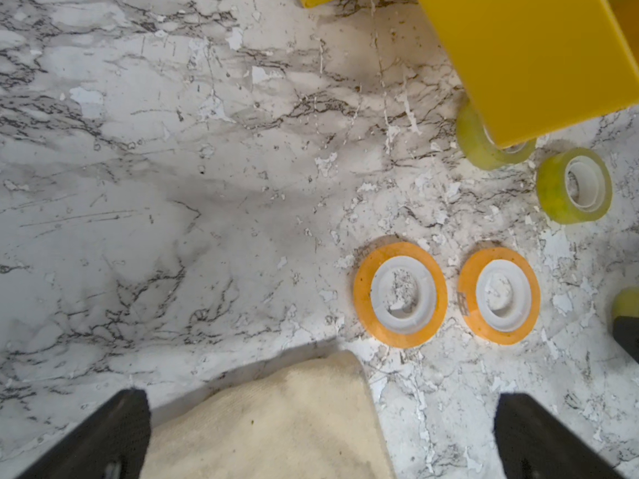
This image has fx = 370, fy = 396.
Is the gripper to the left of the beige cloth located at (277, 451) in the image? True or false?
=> false
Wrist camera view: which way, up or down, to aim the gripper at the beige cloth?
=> down
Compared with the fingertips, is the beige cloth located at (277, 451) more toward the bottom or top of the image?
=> bottom
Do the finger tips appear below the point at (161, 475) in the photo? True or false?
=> false
